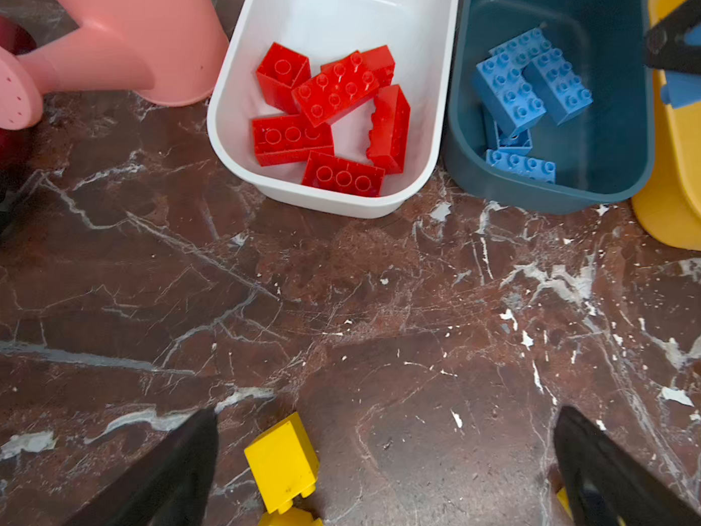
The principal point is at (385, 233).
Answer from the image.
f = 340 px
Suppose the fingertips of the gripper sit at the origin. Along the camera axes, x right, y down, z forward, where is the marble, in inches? -6.7, -0.3, 6.6
